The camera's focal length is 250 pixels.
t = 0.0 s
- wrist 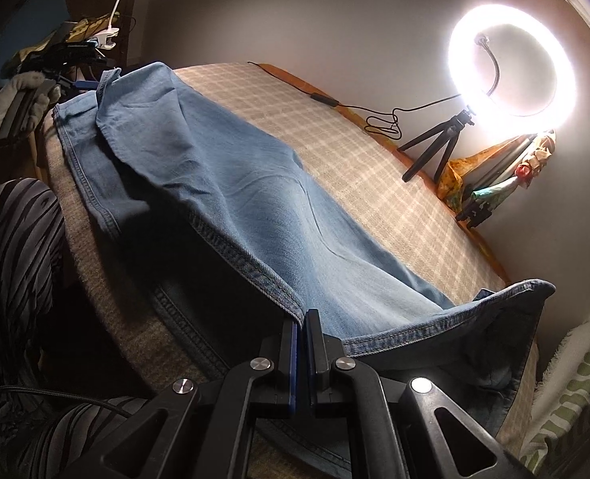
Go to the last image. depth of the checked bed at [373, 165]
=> 42.4cm.
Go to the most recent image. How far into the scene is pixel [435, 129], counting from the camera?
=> 42.4cm.
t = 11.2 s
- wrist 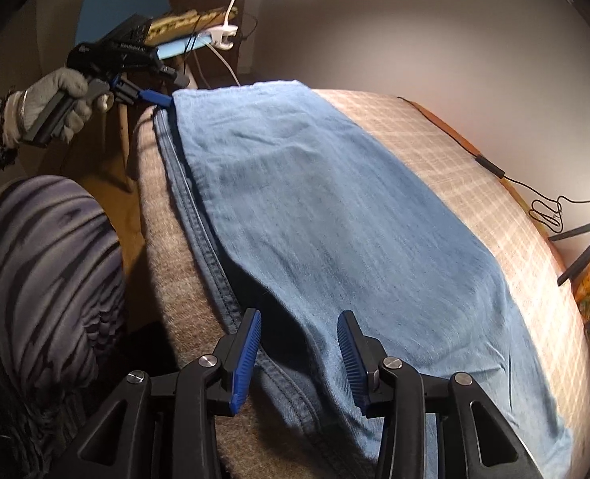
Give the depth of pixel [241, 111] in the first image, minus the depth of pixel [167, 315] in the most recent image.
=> 21.7cm.
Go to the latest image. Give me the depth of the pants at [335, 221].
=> 17.8cm.
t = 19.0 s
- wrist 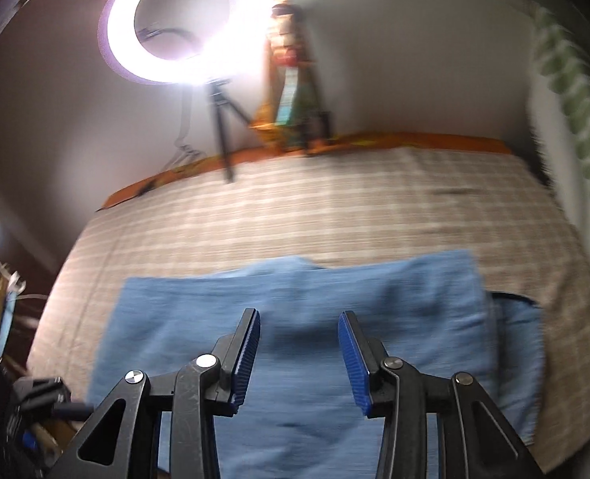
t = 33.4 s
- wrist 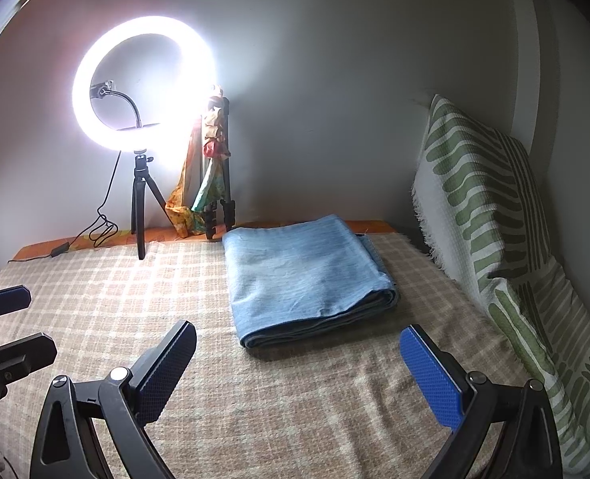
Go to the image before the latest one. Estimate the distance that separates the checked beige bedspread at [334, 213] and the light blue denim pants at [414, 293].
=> 18.0cm.
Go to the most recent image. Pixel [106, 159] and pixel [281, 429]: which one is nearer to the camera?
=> Pixel [281, 429].
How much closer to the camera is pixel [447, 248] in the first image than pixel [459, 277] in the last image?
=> 9.0cm.
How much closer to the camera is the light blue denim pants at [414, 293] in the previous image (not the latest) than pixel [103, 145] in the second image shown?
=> 49.2cm.
